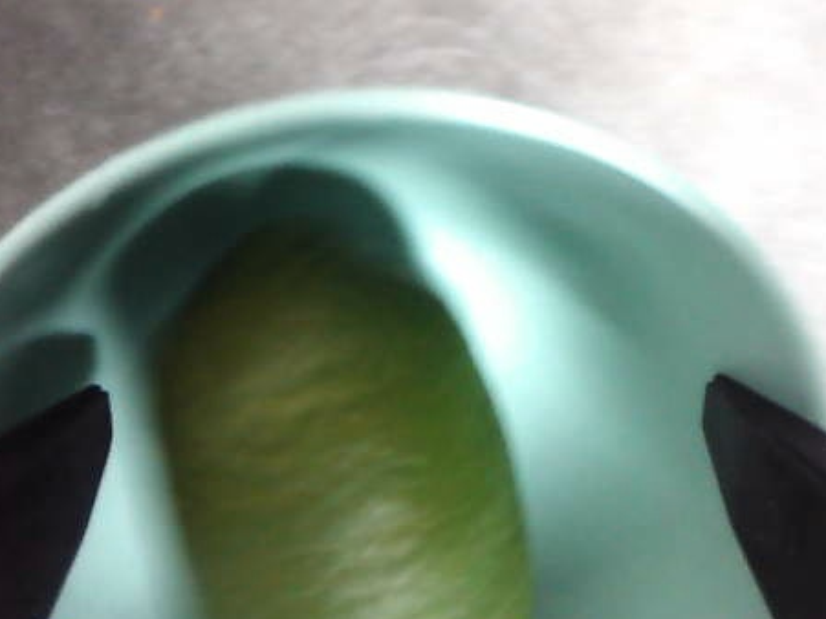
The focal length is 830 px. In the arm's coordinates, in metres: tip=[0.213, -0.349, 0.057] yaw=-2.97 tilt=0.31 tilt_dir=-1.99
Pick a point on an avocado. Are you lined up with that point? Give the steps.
Avocado: pixel (345, 480)
Going straight down, the gripper lands at: (418, 403)
Offset right in the image ≈ -0.012 m
Offset up in the image ≈ -0.006 m
Image right, in the arm's axes = (cos(yaw), sin(yaw)) = (cos(-2.97), sin(-2.97)) = (-0.985, -0.171)
Image up, in the arm's axes = (-sin(yaw), cos(yaw)) = (0.171, -0.985)
Move = offset right × image right + offset up × image up = -0.012 × (-0.985, -0.171) + (-0.006) × (0.171, -0.985) = (0.011, 0.008) m
Goal = tip + move = (0.213, -0.349) + (0.011, 0.008) = (0.224, -0.341) m
Length of the move = √(0.011² + 0.008²) = 0.014 m
Lined up (within 0.02 m)? 0.014 < 0.02, so yes
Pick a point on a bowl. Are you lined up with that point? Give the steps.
Bowl: pixel (618, 315)
Going straight down, the gripper lands at: (418, 403)
Offset right in the image ≈ 0.040 m
Offset up in the image ≈ 0.007 m
Image right, in the arm's axes = (cos(yaw), sin(yaw)) = (cos(-2.97), sin(-2.97)) = (-0.985, -0.171)
Image up, in the arm's axes = (-sin(yaw), cos(yaw)) = (0.171, -0.985)
Move = offset right × image right + offset up × image up = 0.040 × (-0.985, -0.171) + 0.007 × (0.171, -0.985) = (-0.038, -0.014) m
Goal = tip + move = (0.213, -0.349) + (-0.038, -0.014) = (0.175, -0.363) m
Length of the move = √((-0.038)² + (-0.014)²) = 0.040 m
Lined up (within 0.02 m)? 0.040 ≥ 0.02, so no
